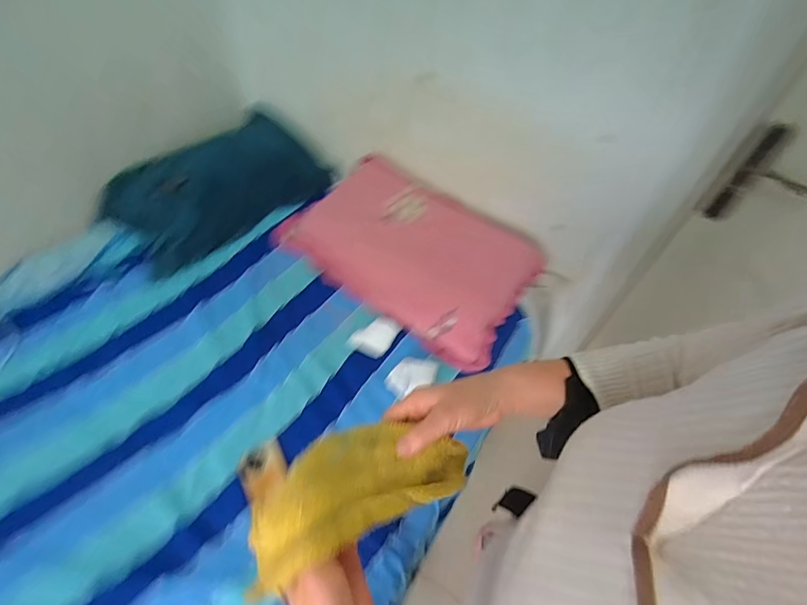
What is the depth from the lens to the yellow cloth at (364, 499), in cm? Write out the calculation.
Opposite edges: (246, 594), (466, 465)
Physical size parallel to the image plane ≈ 24.9 cm
Size in the image = √((466 − 246)² + (594 − 465)²) = 255 px
Focal length ≈ 410 px
Depth = focal length × physical size / size in the image = 410 × 24.9 / 255 = 40.0 cm
